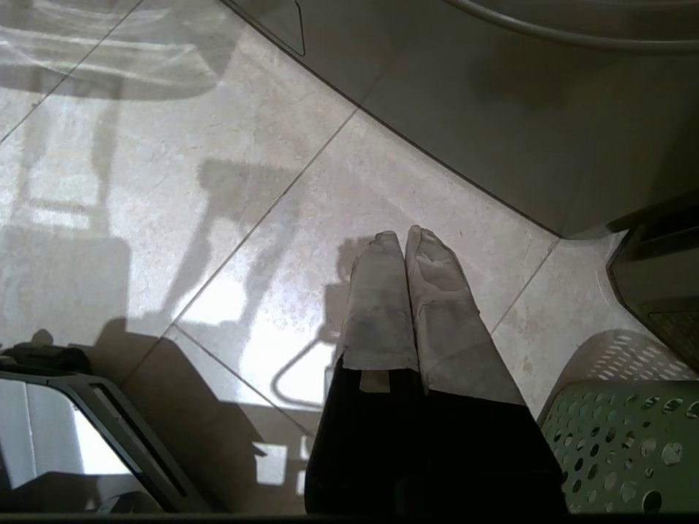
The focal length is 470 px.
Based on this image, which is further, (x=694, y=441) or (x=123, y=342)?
(x=123, y=342)

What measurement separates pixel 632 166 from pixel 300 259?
0.400 meters

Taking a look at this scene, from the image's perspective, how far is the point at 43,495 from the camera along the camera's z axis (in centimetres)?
36.8

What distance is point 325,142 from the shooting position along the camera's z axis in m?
0.659

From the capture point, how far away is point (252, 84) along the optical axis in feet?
2.182

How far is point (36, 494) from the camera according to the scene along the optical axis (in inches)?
14.47

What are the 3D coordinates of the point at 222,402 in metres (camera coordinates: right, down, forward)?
(-0.162, 0.181, 0.609)

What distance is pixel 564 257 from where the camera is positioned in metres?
0.647

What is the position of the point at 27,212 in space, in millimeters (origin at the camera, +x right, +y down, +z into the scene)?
(-424, -65, 630)

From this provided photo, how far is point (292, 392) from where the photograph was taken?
615 mm

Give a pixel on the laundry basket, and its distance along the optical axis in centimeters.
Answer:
(682, 451), 33.9 centimeters

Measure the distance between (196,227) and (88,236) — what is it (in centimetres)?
14.1

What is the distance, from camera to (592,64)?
34.0cm

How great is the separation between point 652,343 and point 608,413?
0.787ft

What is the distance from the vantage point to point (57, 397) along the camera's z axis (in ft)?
1.203

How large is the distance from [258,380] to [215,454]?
4.18 inches
